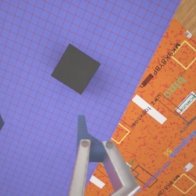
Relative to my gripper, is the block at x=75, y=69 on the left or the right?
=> Easy: right.
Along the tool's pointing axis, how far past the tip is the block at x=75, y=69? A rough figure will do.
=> Looks like 4 inches.
